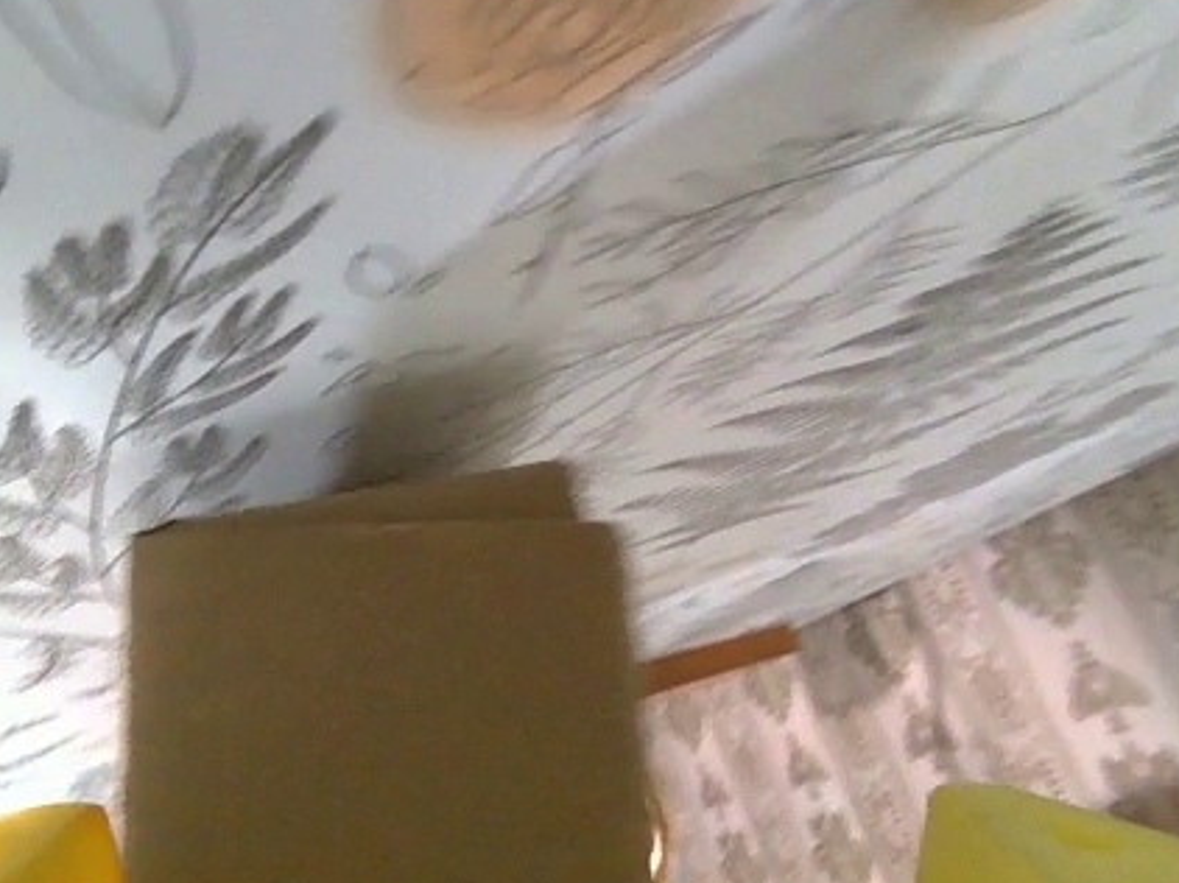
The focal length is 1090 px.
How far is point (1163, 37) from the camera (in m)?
0.106
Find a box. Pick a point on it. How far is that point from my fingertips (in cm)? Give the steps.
Where the fingertips would meet: at (519, 850), depth ~ 9.4 cm
Box: at (378, 814), depth ~ 10.5 cm
Forward = object depth - fingertip depth = 10.5 - 9.4 = 1.1 cm
Right of the fingertips ~ -1.3 cm
Down from the fingertips ~ 0.1 cm
Distance = sqrt(forward**2 + right**2 + down**2) = sqrt(1.1**2 + (-1.3)**2 + 0.1**2) = 1.7 cm
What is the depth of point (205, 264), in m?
0.088
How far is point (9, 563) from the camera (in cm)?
13.6
